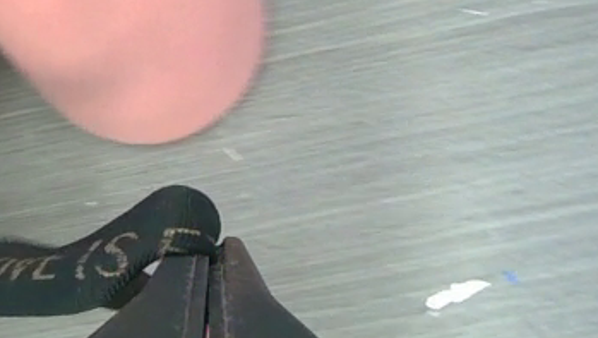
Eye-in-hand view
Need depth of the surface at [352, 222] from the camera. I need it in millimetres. 377
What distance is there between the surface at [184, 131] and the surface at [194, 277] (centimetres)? 24.6
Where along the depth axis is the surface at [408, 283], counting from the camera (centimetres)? 37.2
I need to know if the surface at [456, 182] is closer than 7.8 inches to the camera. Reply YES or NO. NO.
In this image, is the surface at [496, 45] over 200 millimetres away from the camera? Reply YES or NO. YES.
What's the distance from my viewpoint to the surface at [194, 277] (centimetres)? 11.7
